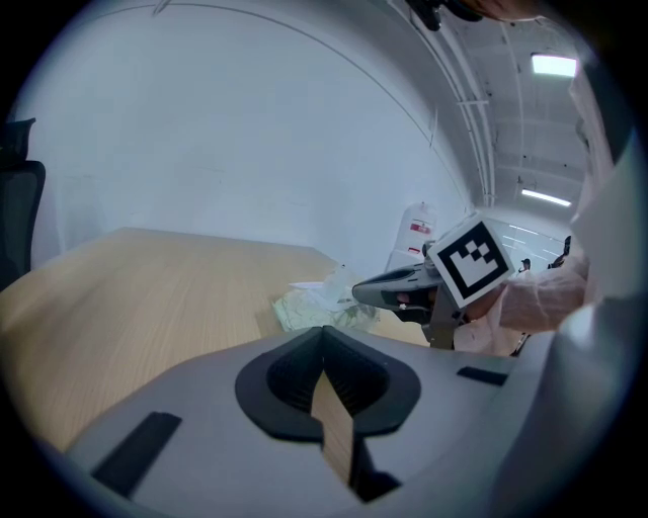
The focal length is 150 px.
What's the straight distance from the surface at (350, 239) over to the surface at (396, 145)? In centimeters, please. 88.4 centimeters or so.
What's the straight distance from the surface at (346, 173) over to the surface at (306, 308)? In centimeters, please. 90.5 centimeters or so.
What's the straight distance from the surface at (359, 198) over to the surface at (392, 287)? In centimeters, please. 93.6 centimeters or so.
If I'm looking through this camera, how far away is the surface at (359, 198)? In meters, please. Somewhere near 0.986 meters.
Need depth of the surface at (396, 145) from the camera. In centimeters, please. About 101.3 centimeters from the camera.
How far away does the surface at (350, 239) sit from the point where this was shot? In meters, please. The surface at (350, 239) sits about 1.051 meters away.
